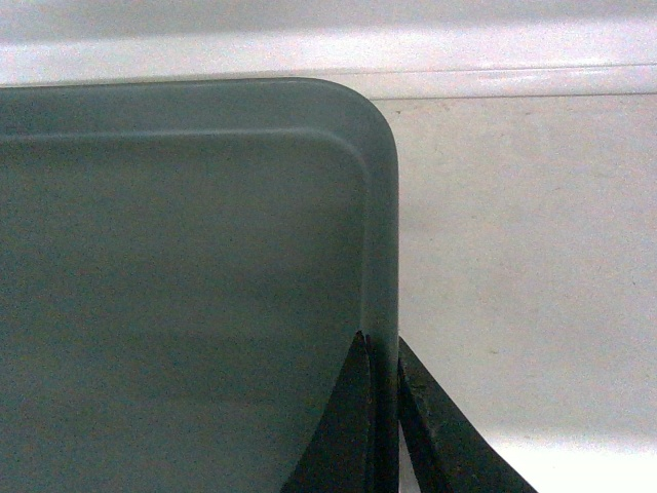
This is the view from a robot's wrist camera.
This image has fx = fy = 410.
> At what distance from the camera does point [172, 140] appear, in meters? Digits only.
0.145
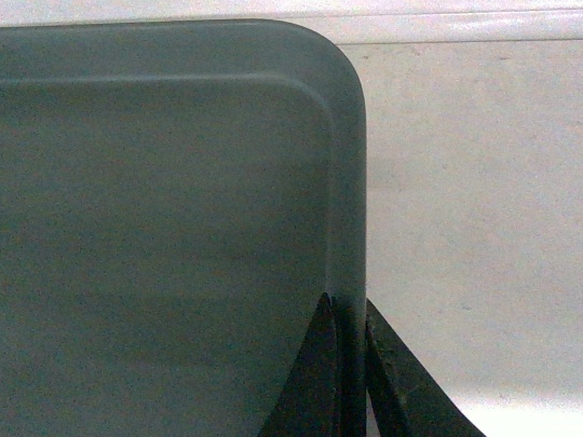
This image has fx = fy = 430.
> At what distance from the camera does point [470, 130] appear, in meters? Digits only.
0.232
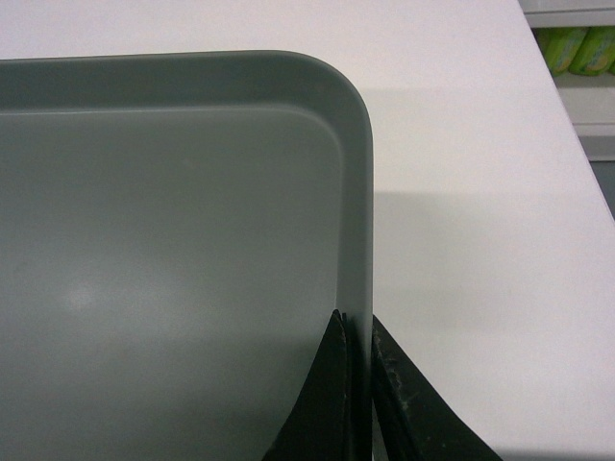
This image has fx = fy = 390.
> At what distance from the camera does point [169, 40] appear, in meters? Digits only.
0.313
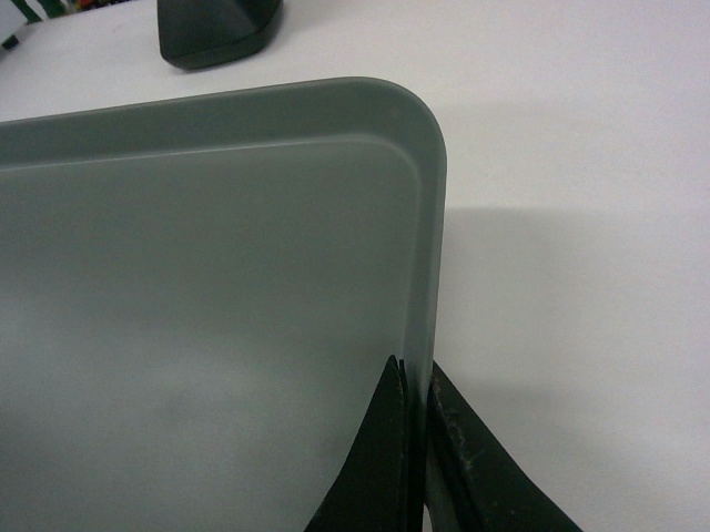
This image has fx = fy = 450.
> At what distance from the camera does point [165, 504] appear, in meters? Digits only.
0.105
